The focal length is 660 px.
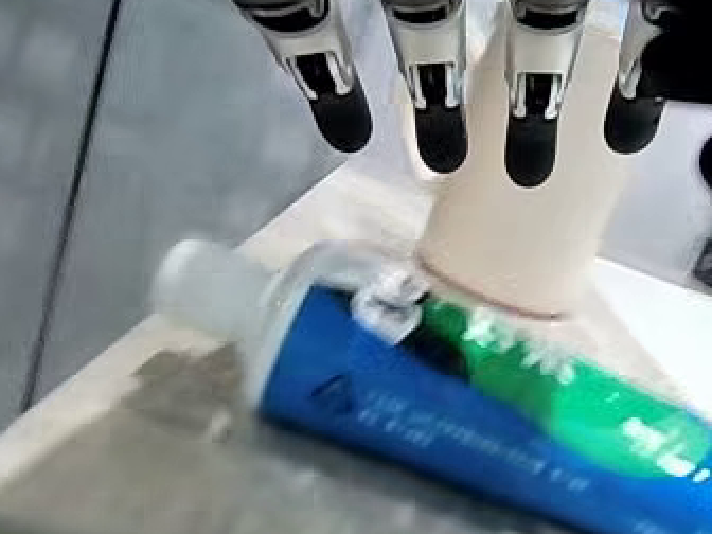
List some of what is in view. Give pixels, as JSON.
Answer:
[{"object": "tube", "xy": [537, 418]}]

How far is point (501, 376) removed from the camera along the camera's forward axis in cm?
17.5

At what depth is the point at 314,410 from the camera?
18.1 cm

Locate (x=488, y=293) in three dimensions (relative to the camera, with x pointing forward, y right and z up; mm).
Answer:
(338, 68, -14)

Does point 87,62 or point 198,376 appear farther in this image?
point 87,62

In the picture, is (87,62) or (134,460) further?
(87,62)

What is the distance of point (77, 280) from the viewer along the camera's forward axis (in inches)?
26.37

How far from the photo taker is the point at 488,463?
6.78 inches

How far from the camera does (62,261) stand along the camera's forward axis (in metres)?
0.666

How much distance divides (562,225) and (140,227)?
44.2 cm

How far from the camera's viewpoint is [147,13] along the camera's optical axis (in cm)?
59.6

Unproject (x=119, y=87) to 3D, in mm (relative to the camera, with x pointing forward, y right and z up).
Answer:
(616, -196, 154)

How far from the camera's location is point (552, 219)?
12.43 inches

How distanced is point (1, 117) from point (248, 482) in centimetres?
56.8

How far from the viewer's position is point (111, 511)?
0.153 metres

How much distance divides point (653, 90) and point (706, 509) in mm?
141

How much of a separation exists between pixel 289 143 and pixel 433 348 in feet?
1.524

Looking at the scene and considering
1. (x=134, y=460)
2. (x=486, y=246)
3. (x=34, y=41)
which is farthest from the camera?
(x=34, y=41)
